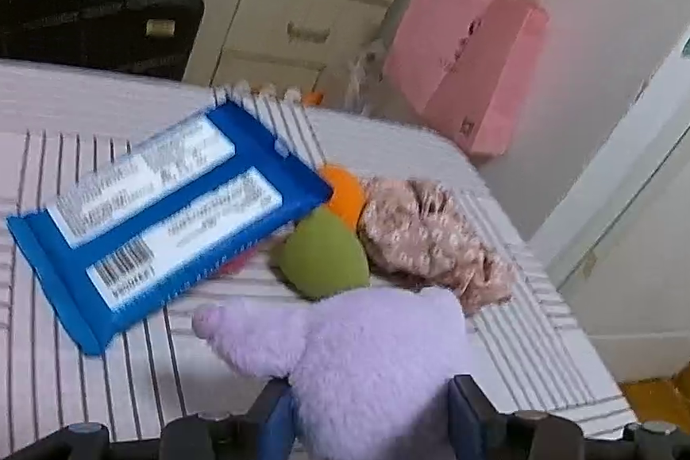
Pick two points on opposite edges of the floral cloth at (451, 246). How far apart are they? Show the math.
Actual size ≈ 9.3 cm
Edges: (364, 207), (513, 275)
Size in the image = √((513 - 364)² + (275 - 207)²) = 164 px
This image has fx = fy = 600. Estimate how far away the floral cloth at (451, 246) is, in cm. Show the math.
Distance = focal length · actual size / size in the image = 600 · 9.3 / 164 = 34.0 cm
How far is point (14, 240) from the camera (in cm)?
24.4
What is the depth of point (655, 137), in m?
0.830
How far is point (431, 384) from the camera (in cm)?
14.9
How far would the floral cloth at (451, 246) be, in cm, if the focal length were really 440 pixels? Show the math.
Distance = focal length · actual size / size in the image = 440 · 9.3 / 164 = 25.0 cm
